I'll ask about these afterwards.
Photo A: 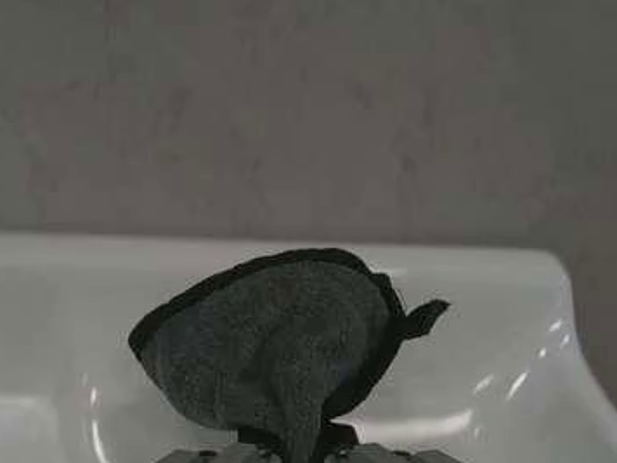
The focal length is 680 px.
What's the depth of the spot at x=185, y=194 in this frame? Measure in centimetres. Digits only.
28.3
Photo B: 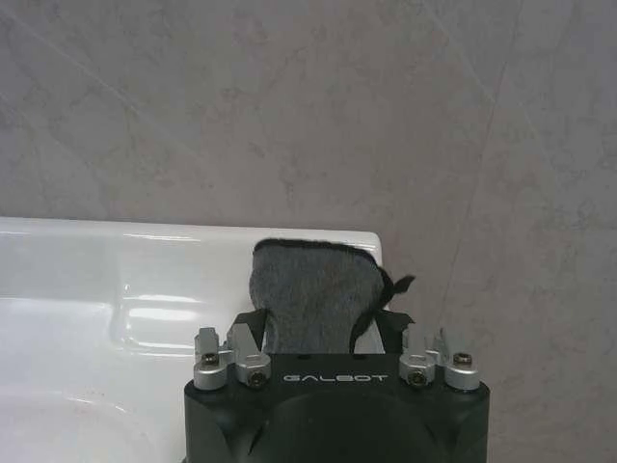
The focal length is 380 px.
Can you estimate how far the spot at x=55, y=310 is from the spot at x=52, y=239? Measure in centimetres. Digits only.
6.2
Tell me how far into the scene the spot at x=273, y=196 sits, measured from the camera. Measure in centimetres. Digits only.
31.8
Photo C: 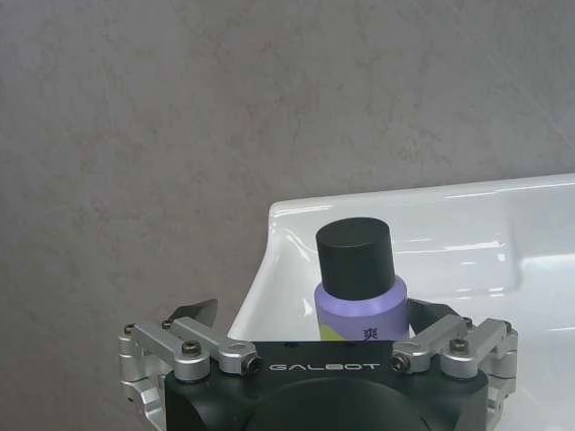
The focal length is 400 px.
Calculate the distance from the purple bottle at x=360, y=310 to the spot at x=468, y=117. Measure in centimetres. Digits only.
24.9
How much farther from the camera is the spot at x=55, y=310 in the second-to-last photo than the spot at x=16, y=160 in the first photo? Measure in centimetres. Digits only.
5.5
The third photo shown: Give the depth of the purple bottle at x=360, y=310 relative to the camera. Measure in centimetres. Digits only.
17.3
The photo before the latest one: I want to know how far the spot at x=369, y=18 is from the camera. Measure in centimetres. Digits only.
25.7
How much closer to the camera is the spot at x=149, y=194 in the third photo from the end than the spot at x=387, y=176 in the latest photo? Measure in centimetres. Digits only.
9.9
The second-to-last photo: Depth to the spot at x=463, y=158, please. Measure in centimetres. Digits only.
30.5
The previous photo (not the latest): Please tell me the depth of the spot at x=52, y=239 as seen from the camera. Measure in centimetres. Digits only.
30.6
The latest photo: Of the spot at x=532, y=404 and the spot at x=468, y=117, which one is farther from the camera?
spot at x=468, y=117
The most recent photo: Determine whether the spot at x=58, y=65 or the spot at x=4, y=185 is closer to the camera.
spot at x=58, y=65
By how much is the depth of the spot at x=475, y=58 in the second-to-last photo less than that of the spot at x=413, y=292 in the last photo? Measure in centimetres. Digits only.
5.5
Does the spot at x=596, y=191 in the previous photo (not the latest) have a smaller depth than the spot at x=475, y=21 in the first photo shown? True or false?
false
